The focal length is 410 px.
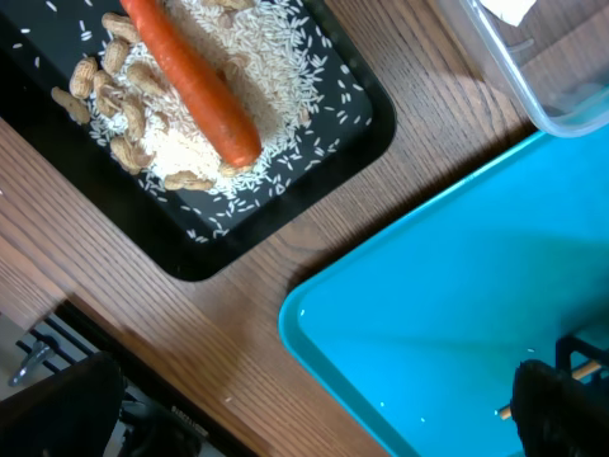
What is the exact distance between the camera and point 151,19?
0.762ft

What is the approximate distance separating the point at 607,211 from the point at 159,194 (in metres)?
0.325

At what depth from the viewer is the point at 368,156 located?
0.259 metres

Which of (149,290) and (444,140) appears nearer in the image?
(444,140)

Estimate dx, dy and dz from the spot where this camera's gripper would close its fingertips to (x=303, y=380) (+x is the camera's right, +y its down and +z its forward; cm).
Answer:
(-0.3, 10.5, 28.2)

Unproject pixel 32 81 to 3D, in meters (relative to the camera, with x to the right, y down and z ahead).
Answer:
(-0.177, -0.095, 0.272)

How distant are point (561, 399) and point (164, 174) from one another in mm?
272

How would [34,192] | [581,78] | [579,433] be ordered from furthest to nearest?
[34,192] > [581,78] > [579,433]

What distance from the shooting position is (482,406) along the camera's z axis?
1.229ft

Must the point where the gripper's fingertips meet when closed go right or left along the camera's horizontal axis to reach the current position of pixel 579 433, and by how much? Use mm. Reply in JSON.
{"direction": "right", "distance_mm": 47}

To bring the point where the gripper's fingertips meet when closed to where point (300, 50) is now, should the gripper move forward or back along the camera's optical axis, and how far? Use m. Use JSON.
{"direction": "forward", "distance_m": 0.161}

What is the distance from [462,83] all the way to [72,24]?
247mm

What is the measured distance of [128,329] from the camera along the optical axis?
36.3 cm

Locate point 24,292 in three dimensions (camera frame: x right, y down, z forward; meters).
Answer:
(-0.236, 0.054, 0.353)

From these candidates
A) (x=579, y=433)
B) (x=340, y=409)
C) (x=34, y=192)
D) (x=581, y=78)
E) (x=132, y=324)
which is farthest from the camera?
(x=340, y=409)

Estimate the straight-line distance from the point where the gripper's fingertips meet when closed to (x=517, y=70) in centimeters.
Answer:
14.7

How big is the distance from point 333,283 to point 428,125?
13.9 centimetres

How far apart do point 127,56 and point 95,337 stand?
0.757 ft

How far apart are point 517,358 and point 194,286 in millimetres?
281

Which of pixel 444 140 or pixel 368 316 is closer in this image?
pixel 444 140

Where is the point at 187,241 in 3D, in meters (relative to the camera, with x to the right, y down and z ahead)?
(-0.089, 0.010, 0.315)

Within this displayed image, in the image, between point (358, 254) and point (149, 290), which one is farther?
point (149, 290)

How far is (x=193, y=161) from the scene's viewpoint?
28.5 cm

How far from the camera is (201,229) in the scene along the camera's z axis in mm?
314

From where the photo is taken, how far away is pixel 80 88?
0.873 feet

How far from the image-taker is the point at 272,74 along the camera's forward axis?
0.855ft

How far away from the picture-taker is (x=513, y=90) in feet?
0.561
